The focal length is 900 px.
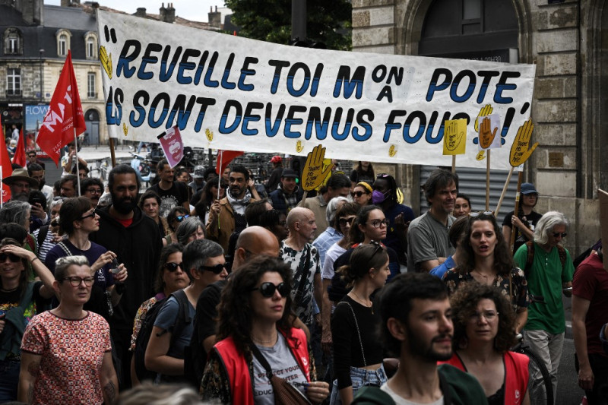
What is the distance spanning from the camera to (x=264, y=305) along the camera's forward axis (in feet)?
13.0

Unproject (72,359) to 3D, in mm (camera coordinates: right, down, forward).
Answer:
(-1248, 844, 4879)

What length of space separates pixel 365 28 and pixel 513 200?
4.43 m

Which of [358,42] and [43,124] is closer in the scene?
[43,124]

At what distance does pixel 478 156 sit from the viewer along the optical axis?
30.8 feet

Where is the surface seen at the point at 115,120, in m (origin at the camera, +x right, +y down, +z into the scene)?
(-1.76, -0.77, 8.48)

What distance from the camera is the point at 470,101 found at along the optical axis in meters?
9.49

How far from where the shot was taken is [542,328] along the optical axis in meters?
6.83

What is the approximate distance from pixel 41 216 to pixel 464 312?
6.29 m

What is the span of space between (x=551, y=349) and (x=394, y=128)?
132 inches

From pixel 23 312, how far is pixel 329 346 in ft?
6.54

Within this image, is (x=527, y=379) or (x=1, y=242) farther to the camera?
(x=1, y=242)

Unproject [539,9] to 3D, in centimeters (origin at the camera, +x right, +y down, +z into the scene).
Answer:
(355, -292, 1366)

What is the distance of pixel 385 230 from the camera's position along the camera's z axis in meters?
6.42

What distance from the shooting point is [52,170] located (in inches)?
1558

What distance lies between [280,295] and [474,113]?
5.94 m

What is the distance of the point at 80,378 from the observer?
16.1 ft

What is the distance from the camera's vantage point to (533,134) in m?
13.7

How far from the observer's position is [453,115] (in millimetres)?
9516

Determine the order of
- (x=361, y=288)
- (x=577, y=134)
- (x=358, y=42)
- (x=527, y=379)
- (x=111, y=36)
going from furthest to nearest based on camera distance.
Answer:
(x=358, y=42) → (x=577, y=134) → (x=111, y=36) → (x=361, y=288) → (x=527, y=379)

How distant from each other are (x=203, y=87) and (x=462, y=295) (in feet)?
17.5

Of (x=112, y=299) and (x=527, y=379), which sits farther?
(x=112, y=299)

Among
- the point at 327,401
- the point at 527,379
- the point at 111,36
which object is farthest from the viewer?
the point at 111,36
